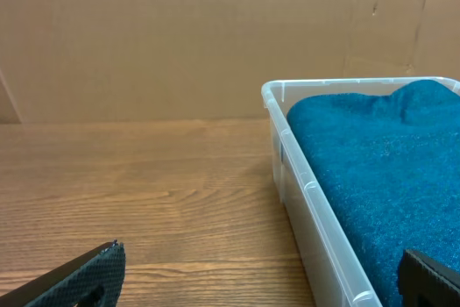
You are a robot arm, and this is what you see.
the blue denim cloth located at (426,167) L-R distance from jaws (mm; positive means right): 128
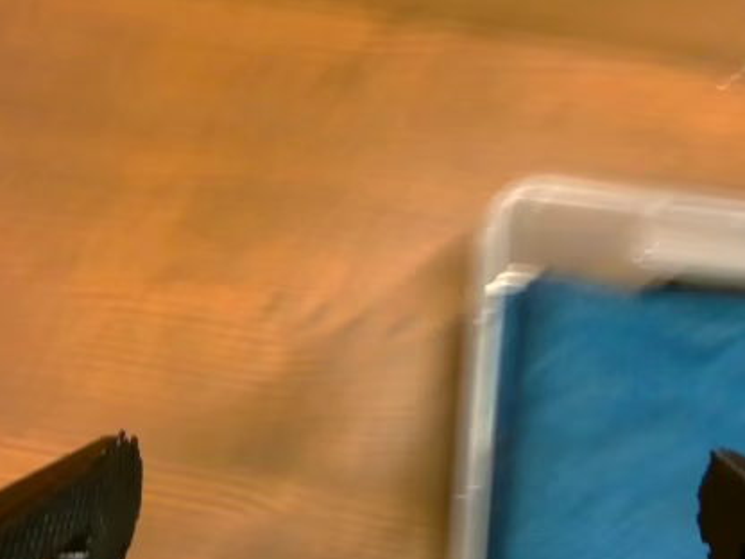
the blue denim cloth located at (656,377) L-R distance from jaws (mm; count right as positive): 119
